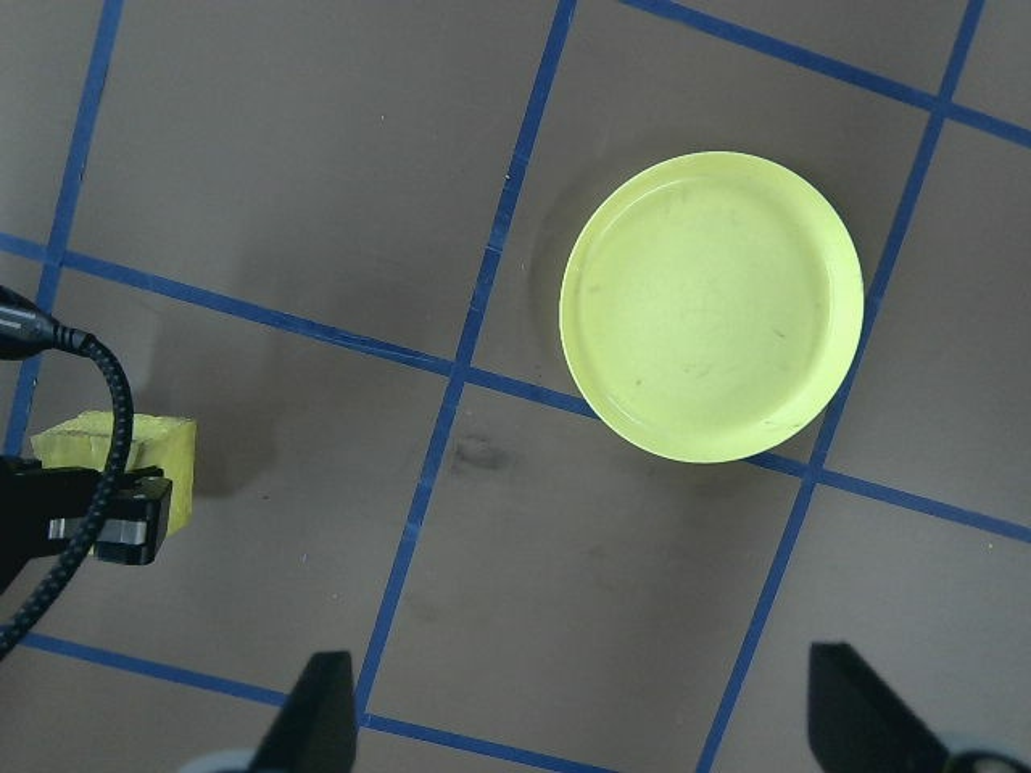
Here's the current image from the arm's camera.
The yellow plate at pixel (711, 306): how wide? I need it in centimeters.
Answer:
18.4 cm, roughly.
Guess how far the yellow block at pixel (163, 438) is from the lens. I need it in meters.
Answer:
Around 0.393 m.
